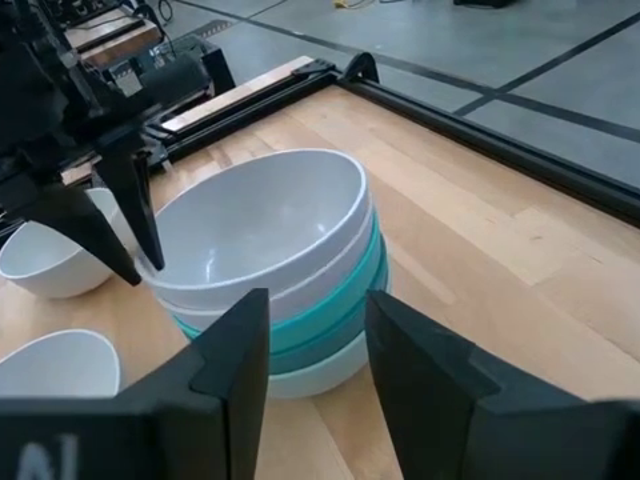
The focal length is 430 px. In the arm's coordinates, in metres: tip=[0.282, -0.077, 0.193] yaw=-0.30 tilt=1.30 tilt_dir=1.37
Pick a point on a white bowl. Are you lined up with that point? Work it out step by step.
White bowl: pixel (66, 366)
Where the gripper would land if lowered straight down: below the picture
Offset right in the picture ≈ -0.252 m
Offset up in the picture ≈ 0.141 m
Picture right, in the arm's axes = (cos(yaw), sin(yaw)) = (cos(-0.30), sin(-0.30)) = (0.955, -0.296)
Picture up, in the arm's axes = (-sin(yaw), cos(yaw)) = (0.296, 0.955)
Move = offset right × picture right + offset up × picture up = -0.252 × (0.955, -0.296) + 0.141 × (0.296, 0.955) = (-0.199, 0.209) m
Target = tip + move = (0.282, -0.077) + (-0.199, 0.209) = (0.083, 0.132) m
Length of the move = √((-0.199)² + 0.209²) = 0.289 m
Lined up (within 0.02 m)? 0.289 ≥ 0.02, so no
